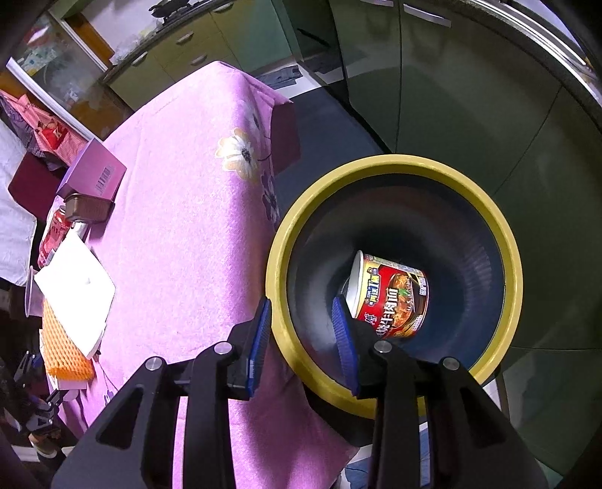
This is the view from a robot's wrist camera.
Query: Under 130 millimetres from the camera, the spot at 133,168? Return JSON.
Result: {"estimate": false}
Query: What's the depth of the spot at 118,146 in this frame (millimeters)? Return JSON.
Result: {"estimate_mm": 269}
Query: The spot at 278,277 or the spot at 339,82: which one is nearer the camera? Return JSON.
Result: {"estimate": "spot at 278,277"}
